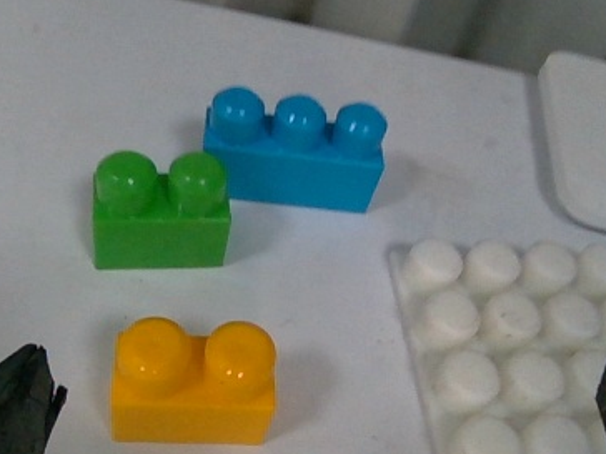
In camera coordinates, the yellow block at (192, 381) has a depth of 9.7 inches.
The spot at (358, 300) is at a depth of 13.5 inches.
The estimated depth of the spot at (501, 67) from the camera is 23.1 inches.
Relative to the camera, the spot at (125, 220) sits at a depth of 11.6 inches.
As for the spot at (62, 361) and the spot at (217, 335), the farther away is the spot at (62, 361).
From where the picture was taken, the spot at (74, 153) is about 14.7 inches away.
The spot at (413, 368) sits 12.8 inches from the camera.
